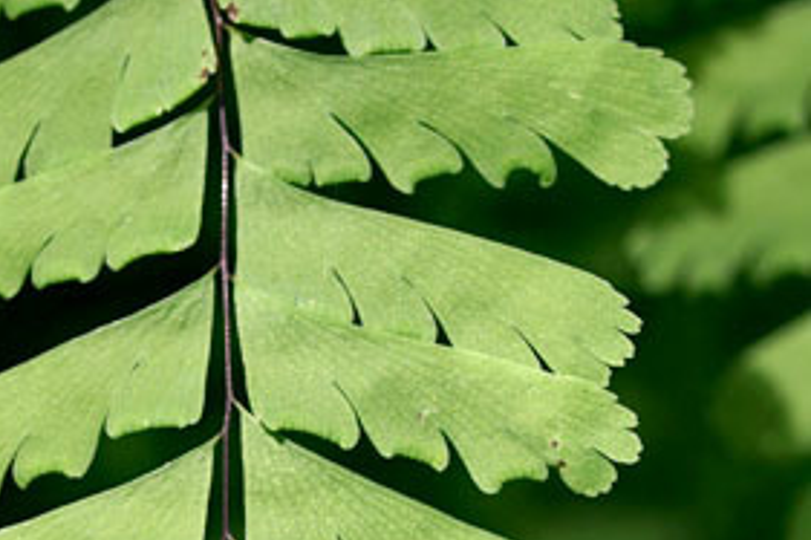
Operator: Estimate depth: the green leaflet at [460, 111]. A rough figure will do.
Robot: 113 mm
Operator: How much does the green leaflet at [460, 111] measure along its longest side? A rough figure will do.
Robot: 19 mm
